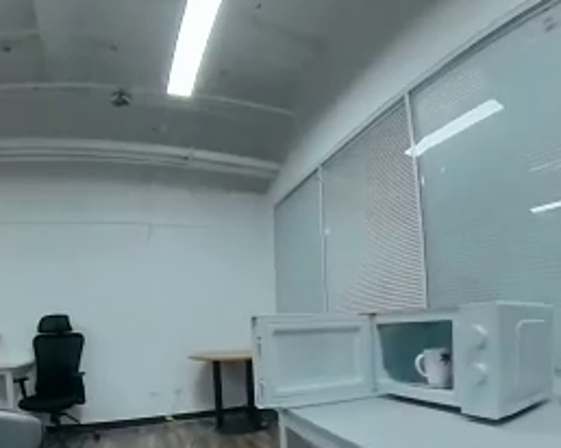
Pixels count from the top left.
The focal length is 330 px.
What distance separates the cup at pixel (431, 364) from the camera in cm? 73 centimetres, roughly.
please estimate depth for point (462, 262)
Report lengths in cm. About 143 centimetres.
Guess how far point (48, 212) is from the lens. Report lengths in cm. Point (48, 212) sits about 322 centimetres away.
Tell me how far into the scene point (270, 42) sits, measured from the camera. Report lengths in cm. I'd estimate 307 centimetres.
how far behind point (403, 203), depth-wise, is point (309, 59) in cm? 136 centimetres behind.
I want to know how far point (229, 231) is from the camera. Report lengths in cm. Roughly 374 centimetres.
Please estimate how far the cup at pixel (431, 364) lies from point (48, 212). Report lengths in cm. About 377 centimetres.
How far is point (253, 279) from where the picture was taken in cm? The depth is 363 centimetres.
